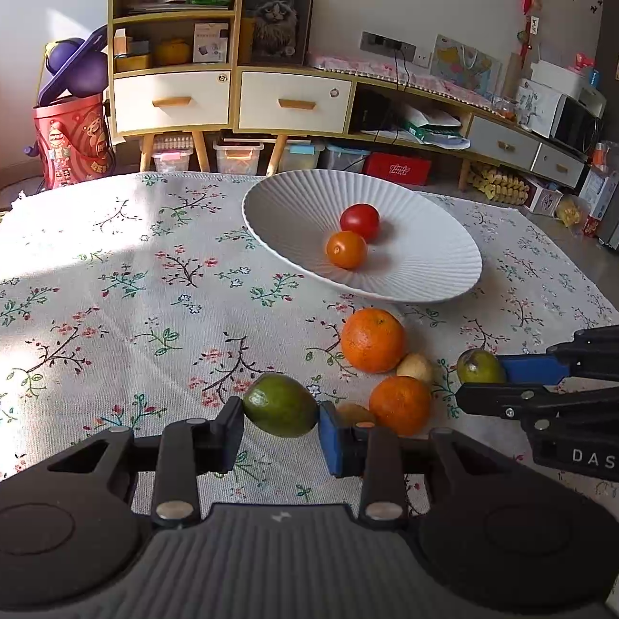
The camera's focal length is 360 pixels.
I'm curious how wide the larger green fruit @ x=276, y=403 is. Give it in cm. 3.1 centimetres
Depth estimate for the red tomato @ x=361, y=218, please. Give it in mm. 307 millimetres
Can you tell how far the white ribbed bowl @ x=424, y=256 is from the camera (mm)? 301 millimetres
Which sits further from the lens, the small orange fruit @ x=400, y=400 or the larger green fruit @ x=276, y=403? the small orange fruit
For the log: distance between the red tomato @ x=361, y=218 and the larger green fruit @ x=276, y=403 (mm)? 222 millimetres
